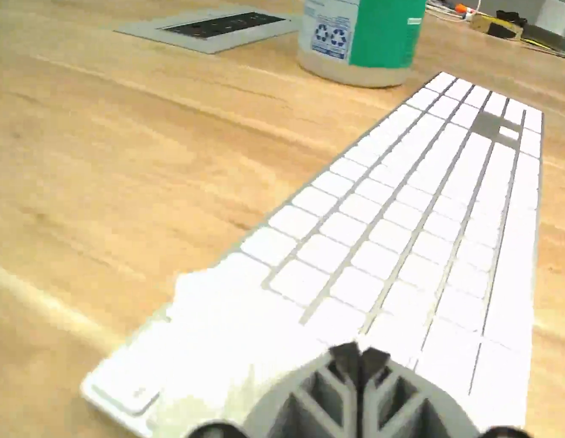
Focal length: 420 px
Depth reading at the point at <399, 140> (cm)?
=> Around 25.6 cm
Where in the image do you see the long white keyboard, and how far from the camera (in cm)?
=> <409, 237>, 17.6 cm
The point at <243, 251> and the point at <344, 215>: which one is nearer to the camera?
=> The point at <243, 251>
